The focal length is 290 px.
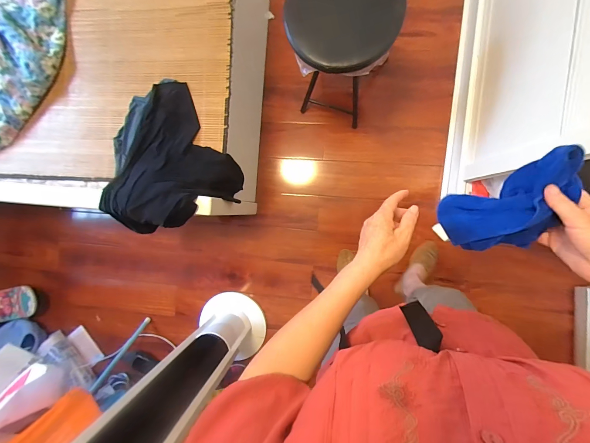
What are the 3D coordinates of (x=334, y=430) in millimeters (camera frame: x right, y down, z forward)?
(30, 160, 222)

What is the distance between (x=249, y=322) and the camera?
48.60 inches

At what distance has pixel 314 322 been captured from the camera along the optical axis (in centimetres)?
36.9

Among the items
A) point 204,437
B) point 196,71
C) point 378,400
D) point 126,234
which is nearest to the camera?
point 378,400

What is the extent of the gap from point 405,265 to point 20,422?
1305mm

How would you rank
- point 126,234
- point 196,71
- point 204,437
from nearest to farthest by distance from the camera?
point 204,437, point 196,71, point 126,234

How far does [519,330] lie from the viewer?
110.2cm

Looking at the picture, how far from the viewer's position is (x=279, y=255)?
1.231 metres

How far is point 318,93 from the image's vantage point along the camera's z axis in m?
1.203

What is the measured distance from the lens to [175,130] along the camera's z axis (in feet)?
2.765

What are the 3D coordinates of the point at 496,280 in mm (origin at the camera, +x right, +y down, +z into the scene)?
(769, 224, 1105)

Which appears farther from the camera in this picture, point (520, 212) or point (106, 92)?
point (106, 92)

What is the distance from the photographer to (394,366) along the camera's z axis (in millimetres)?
259

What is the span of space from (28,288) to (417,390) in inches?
66.47

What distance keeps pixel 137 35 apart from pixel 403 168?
3.379ft

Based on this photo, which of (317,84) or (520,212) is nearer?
(520,212)

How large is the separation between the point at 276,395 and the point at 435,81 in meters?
1.256

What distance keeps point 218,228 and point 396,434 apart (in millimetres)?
1171

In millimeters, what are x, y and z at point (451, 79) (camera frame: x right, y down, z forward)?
(609, -553, 1125)

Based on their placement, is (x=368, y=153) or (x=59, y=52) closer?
(x=59, y=52)

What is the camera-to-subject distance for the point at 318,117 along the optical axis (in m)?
1.229

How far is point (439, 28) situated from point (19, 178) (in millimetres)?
1582

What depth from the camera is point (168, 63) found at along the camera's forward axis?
84.7 cm
